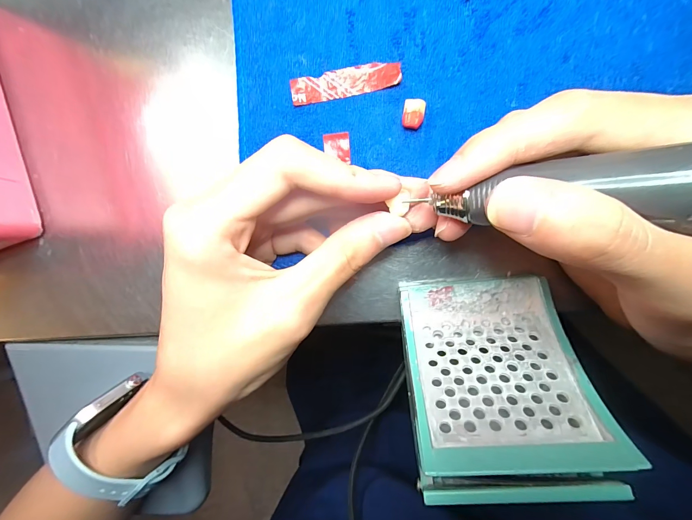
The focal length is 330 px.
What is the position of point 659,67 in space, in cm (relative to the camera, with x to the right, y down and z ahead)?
(15.0, -9.3, 15.9)

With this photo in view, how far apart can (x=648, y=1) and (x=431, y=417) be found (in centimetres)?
21.9

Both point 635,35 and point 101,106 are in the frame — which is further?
point 101,106

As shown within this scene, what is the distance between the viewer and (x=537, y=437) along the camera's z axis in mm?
129

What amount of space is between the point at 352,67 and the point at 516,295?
0.147 meters

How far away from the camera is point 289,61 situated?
7.14 inches

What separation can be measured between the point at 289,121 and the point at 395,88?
60 mm

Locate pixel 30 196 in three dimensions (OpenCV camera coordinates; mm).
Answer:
(-197, -39, 206)

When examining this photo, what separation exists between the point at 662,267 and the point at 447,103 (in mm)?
123

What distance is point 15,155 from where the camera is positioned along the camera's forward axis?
20.4cm

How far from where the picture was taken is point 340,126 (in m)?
0.181

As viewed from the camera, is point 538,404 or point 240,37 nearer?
point 538,404

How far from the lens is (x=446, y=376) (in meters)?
0.154

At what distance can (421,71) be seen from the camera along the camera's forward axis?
6.82 inches

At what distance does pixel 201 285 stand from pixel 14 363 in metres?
0.224

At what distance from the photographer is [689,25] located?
0.513 feet

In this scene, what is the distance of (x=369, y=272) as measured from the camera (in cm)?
18.9

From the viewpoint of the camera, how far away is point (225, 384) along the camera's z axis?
0.136m

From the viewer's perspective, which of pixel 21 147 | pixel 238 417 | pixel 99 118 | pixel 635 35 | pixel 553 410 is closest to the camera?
pixel 553 410

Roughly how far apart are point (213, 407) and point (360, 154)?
143mm

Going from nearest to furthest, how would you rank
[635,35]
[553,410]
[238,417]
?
[553,410] < [635,35] < [238,417]

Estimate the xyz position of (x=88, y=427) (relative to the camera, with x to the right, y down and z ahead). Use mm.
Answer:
(-133, 87, 172)
